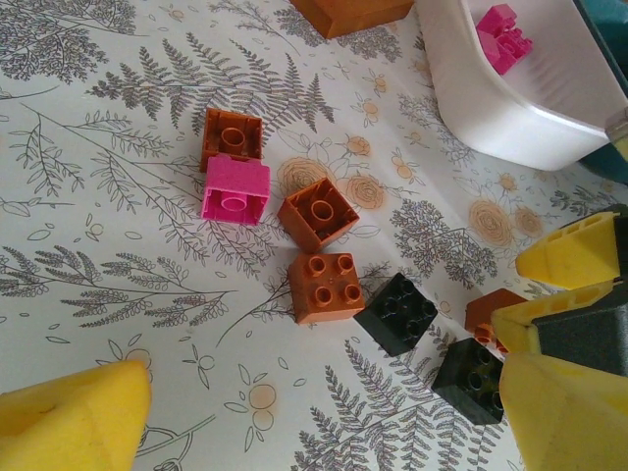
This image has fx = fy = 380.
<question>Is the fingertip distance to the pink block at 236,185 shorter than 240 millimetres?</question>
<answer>yes</answer>
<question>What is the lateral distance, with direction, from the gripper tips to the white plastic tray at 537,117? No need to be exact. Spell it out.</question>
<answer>right by one hundred fifty-four millimetres</answer>
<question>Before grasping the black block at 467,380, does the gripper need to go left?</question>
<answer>no</answer>
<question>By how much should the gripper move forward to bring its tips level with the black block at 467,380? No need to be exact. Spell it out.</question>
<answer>seventy-three millimetres</answer>
